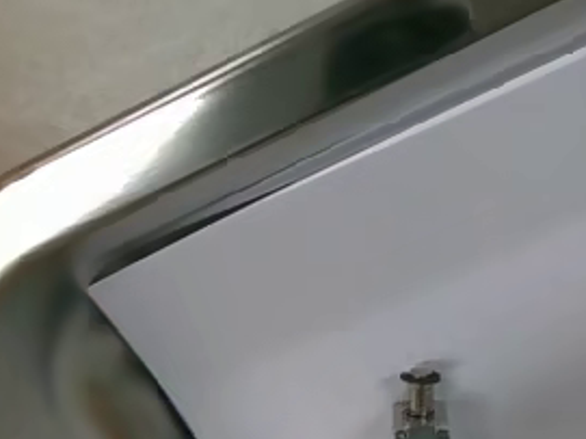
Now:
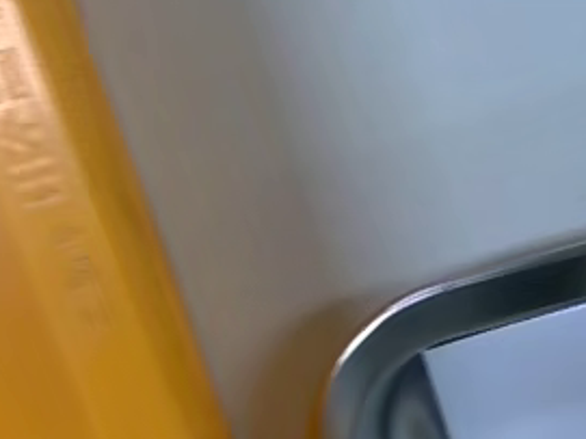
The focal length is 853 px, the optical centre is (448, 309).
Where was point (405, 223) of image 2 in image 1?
[34, 106]
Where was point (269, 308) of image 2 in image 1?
out of view
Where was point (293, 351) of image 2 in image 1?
out of view
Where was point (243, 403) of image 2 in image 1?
out of view
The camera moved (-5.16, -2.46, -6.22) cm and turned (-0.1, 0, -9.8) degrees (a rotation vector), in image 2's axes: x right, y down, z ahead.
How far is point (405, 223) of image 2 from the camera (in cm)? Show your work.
In image 1: (34, 106)
Lens distortion: small
Without the rotation = (34, 106) rotated by (0.1, 0, 9.8) degrees = (75, 37)
Parallax in x = 75 - 405 = -330 px
Pixels from centre = 75 - 448 = -373 px
Depth = (focal length * move right - pixels from centre * move ahead) / parallax = (853 * (-5.16) - (-373) * (-6.22)) / (-330) = (-4401.48 - 2320.06) / (-330) = -6721.54 / (-330) = 20.4 cm
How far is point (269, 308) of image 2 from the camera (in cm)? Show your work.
In image 1: out of view, so can't triangulate
Depth by eye ≈ 20.7 cm
